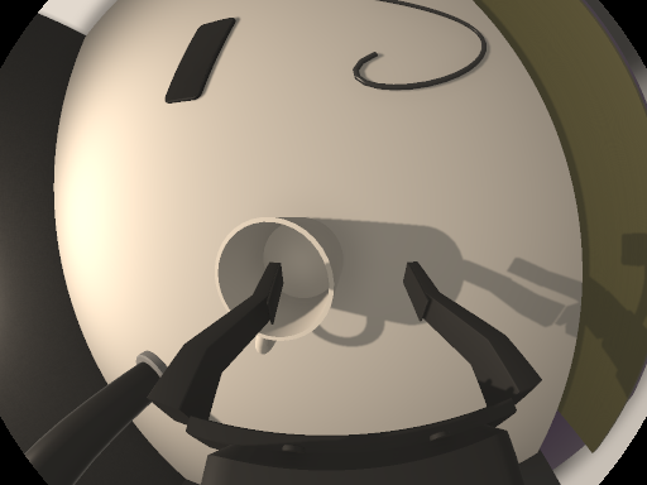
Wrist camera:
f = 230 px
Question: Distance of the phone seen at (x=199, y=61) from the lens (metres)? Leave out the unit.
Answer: 0.209

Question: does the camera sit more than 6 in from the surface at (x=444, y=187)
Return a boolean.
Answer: true

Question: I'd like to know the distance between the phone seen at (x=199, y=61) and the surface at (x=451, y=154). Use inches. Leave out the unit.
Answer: 13.3

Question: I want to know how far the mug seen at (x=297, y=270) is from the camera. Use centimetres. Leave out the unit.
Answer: 22.1

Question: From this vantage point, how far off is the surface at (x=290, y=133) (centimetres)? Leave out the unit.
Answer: 21.2

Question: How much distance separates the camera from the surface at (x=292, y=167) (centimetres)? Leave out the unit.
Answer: 21.5

